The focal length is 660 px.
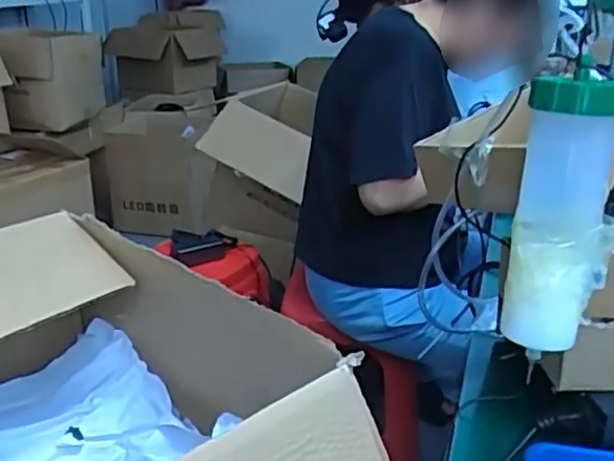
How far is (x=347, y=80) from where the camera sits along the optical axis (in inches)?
51.07

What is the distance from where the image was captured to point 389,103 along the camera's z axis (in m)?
1.260

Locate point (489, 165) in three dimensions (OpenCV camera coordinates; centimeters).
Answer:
(17.1, -6.1, 63.1)

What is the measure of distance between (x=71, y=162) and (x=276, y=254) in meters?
1.360

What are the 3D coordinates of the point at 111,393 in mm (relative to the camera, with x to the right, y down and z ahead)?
(-232, 193, 773)

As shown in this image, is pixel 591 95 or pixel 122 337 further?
pixel 122 337

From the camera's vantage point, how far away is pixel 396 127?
50.80 inches

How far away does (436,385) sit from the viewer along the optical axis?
1591mm

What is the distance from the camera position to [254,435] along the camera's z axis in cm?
44.1

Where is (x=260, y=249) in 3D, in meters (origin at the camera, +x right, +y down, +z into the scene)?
(-0.126, 0.051, 1.793)

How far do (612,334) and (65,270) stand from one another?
1.794 feet

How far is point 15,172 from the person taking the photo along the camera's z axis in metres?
2.723

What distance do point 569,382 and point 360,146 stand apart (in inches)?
32.62

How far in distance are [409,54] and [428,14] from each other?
0.192 metres

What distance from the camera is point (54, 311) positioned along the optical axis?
2.153 ft

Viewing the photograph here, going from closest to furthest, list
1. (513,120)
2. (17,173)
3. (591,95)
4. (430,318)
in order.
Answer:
(591,95), (513,120), (430,318), (17,173)

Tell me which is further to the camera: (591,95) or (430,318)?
(430,318)

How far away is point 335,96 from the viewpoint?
4.456 feet

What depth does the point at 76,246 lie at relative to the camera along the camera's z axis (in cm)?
75.9

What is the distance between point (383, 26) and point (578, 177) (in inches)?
34.43

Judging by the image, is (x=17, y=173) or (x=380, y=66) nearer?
(x=380, y=66)

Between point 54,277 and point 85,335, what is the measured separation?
170 millimetres

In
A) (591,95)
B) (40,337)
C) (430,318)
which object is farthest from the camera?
(430,318)
